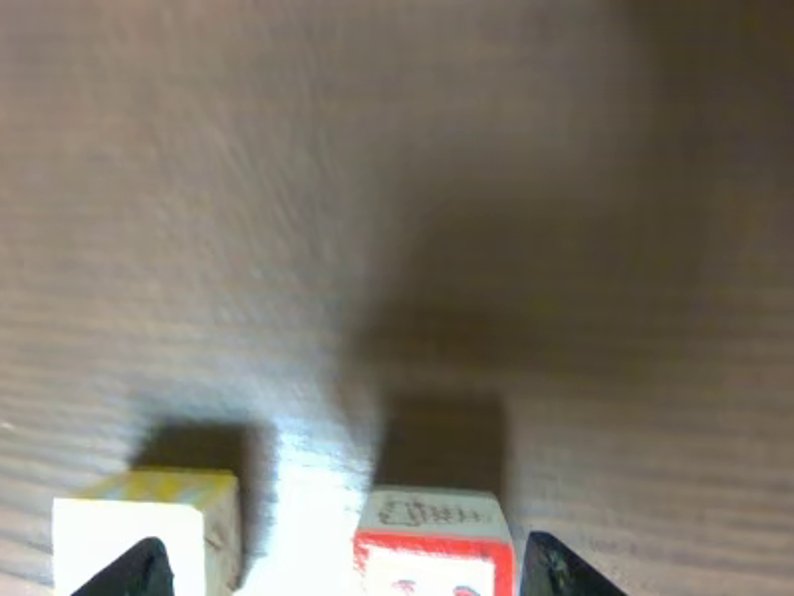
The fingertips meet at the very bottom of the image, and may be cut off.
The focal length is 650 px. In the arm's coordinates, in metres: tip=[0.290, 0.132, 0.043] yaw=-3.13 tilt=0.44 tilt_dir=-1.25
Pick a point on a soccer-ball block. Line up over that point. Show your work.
Soccer-ball block: at (431, 537)
Going straight down, the gripper lands at: (354, 540)
Offset right in the picture ≈ 0.014 m
Offset up in the picture ≈ 0.002 m
Picture right, in the arm's axes = (cos(yaw), sin(yaw)) = (cos(-3.13), sin(-3.13)) = (-1.000, -0.012)
Picture up, in the arm's axes = (-sin(yaw), cos(yaw)) = (0.012, -1.000)
Move = offset right × picture right + offset up × picture up = 0.014 × (-1.000, -0.012) + 0.002 × (0.012, -1.000) = (-0.014, -0.002) m
New position = tip + move = (0.290, 0.132) + (-0.014, -0.002) = (0.276, 0.130) m
Length of the move = √((-0.014)² + (-0.002)²) = 0.014 m
Already lined up (within 0.02 m)? 0.014 < 0.02, so yes
